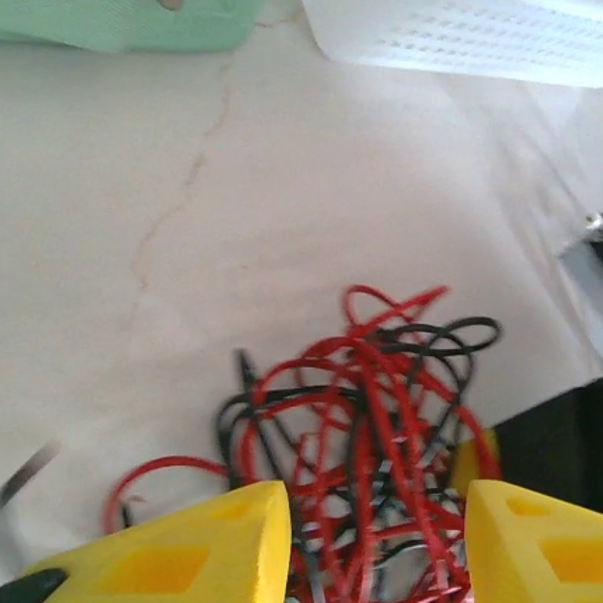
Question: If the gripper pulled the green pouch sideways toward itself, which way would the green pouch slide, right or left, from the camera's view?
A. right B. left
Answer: A

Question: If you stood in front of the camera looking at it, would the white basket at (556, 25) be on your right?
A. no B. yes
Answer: A

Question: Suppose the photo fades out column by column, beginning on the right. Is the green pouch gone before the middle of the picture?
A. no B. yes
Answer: A

